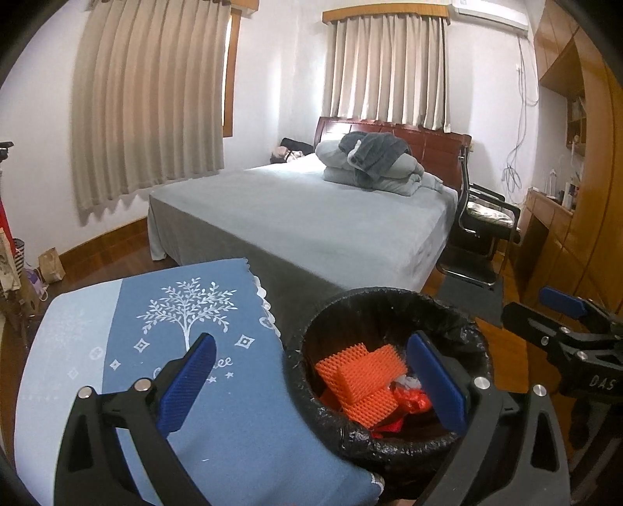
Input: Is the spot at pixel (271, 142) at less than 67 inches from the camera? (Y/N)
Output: N.
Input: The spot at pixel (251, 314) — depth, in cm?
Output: Approx. 41.4 centimetres.
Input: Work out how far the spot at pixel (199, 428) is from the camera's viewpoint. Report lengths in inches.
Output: Approx. 8.8 inches.
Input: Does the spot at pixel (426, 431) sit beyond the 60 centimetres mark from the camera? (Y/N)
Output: N.
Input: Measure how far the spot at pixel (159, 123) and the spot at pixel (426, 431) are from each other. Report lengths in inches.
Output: Approx. 96.3 inches.
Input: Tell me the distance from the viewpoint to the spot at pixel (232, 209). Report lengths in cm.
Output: Approx. 103.0 centimetres.
